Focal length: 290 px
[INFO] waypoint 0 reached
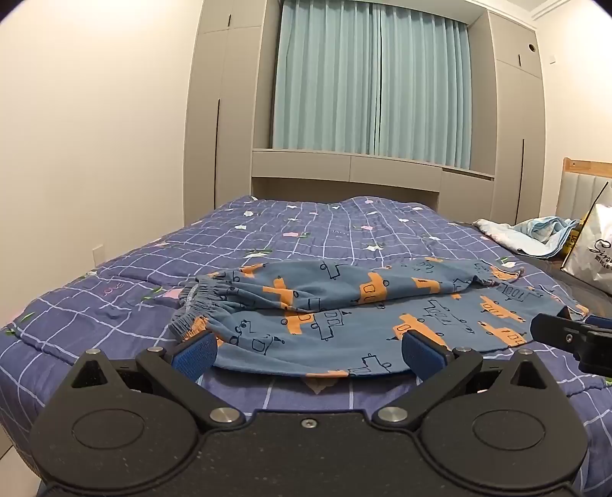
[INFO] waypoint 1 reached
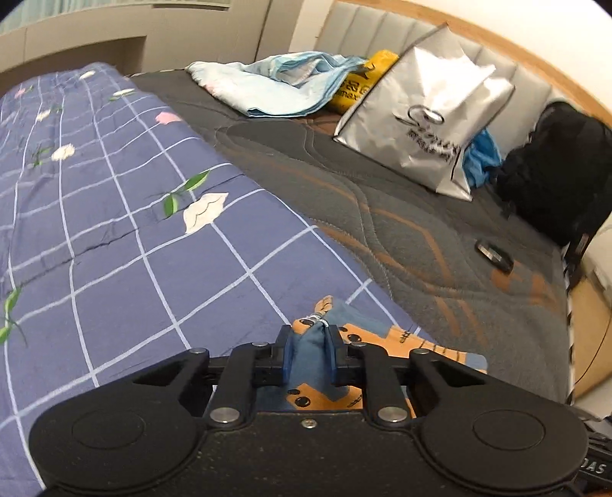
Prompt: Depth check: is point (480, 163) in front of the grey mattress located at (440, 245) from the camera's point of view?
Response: No

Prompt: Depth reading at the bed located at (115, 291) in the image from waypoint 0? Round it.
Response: 0.4 m

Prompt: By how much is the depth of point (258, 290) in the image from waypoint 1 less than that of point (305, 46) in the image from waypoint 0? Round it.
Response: 1.8 m

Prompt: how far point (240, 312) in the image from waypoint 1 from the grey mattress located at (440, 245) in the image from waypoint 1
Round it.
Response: 0.3 m

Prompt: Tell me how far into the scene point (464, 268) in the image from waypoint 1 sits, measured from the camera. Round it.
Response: 0.4 m

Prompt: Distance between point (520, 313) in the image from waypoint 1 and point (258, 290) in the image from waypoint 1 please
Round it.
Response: 0.4 m

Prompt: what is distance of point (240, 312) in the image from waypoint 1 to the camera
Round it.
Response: 0.2 m

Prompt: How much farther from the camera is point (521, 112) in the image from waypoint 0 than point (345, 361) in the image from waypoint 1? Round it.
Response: 1.5 m

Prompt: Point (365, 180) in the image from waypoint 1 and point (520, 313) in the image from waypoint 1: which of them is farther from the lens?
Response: Point (365, 180) in the image from waypoint 1

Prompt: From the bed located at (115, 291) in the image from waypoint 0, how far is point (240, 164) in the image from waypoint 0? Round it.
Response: 1.7 m

